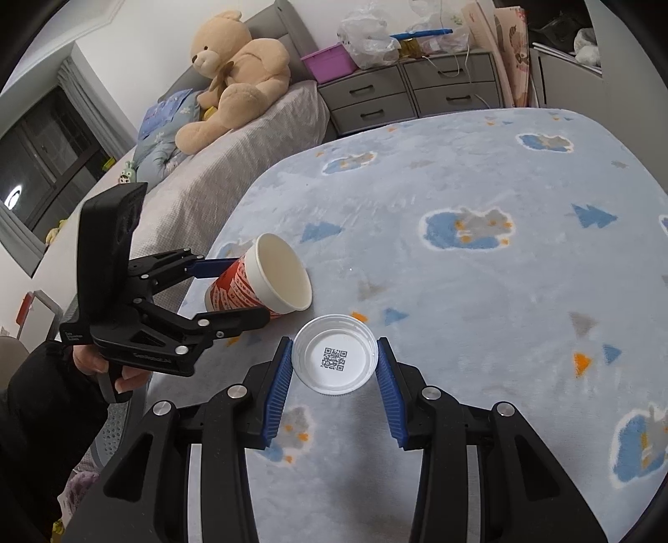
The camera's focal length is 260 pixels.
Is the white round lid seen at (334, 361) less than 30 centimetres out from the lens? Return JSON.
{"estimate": true}

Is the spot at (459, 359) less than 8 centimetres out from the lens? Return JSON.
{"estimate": false}

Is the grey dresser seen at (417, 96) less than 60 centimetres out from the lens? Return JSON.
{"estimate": false}

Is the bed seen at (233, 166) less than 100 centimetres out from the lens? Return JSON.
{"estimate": true}

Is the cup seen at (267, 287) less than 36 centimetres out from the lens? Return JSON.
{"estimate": true}

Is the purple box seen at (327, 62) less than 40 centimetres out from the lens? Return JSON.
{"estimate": false}

